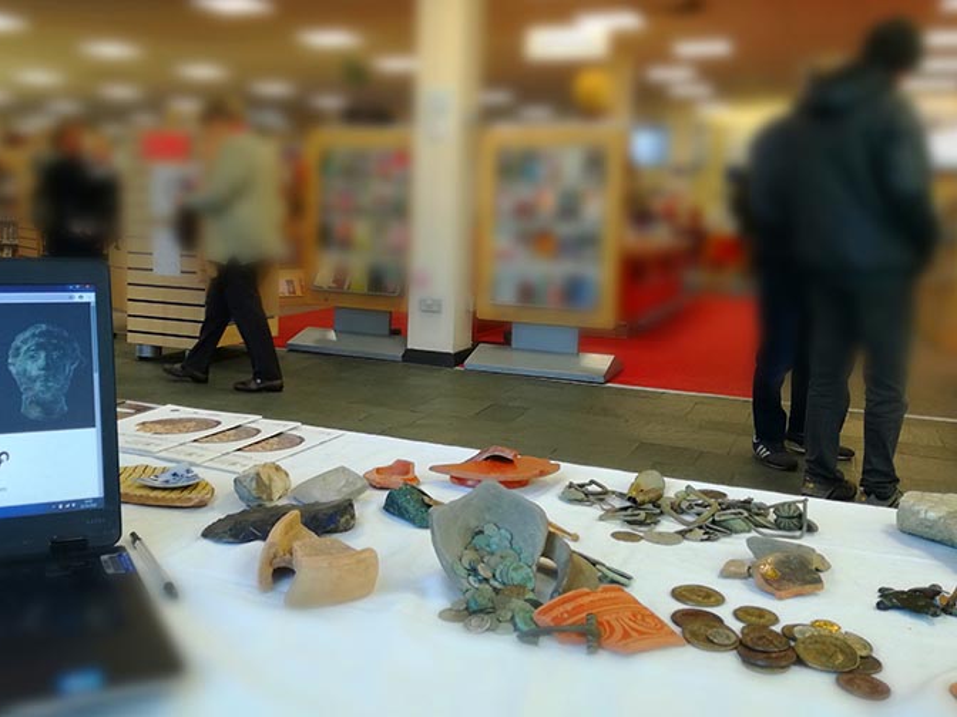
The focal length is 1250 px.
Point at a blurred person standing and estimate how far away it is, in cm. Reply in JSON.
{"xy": [860, 249], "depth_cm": 406.3}
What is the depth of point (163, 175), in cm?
510.0
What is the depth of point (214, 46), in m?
5.513
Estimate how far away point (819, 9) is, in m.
4.548
